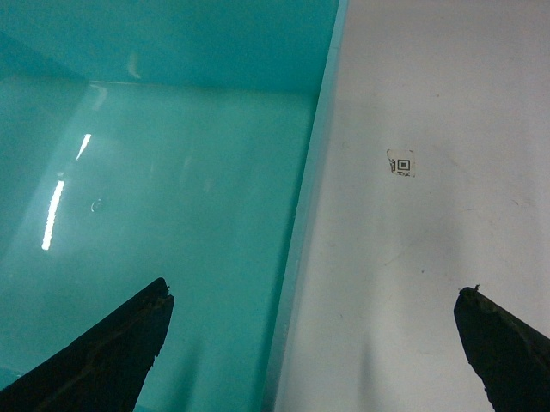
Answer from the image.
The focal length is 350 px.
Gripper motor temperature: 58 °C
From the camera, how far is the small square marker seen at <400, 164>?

Approx. 22.3 centimeters

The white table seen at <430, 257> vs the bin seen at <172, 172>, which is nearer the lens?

The white table

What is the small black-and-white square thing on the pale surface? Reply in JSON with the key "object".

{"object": "square printed marker"}

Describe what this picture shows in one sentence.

Two dark gripper fingers are seen above a teal bin that looks empty and a pale, scuffed surface with a small square printed marker on it.

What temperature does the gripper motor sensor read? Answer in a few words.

58 °C

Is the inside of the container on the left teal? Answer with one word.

Yes

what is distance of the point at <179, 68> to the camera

Approx. 24.7 centimeters

